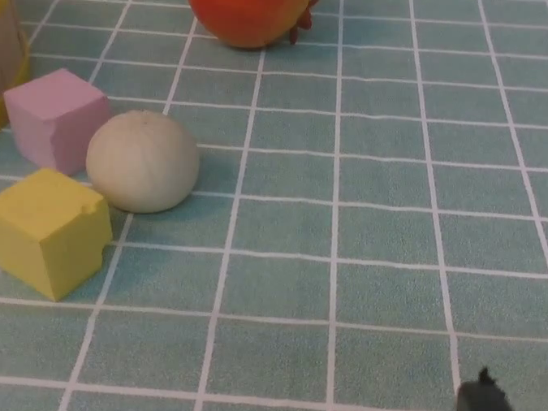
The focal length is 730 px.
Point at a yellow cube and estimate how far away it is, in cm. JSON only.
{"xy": [46, 215], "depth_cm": 29.4}
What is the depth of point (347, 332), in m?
0.301
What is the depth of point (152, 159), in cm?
33.1
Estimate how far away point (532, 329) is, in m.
0.305
